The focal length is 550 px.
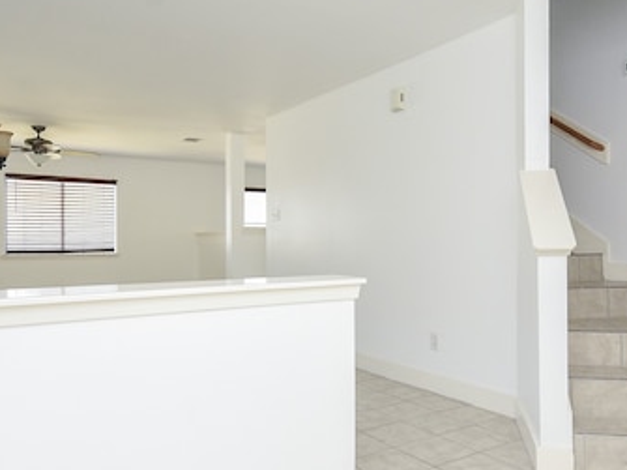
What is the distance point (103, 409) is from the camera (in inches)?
62.3

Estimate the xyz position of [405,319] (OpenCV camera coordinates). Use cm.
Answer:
(68, 61, 400)

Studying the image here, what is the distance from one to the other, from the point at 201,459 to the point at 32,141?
4.15 m

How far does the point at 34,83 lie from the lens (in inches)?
179

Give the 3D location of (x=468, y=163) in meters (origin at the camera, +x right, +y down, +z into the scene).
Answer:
(0.98, -0.45, 3.40)

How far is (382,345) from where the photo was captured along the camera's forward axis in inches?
167

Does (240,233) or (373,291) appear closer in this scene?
(373,291)

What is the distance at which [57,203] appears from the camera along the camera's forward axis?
7.96 metres

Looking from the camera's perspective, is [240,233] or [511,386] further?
[240,233]

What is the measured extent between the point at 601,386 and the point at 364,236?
221 cm

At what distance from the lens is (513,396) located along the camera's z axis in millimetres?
3155

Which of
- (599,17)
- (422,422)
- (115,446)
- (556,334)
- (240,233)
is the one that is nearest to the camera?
(115,446)

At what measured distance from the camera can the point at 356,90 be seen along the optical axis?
4456mm

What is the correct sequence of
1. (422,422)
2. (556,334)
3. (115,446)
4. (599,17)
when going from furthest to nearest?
(599,17)
(422,422)
(556,334)
(115,446)

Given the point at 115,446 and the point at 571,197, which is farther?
the point at 571,197

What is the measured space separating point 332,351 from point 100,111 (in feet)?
14.4

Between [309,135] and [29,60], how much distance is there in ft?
7.38

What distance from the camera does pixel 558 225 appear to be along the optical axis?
2445 mm

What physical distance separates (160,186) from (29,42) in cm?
509

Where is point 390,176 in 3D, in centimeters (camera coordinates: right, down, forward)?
(58, -43, 411)

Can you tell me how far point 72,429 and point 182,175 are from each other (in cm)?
753

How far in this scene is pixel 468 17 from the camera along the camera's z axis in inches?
122

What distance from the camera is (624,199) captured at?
141 inches
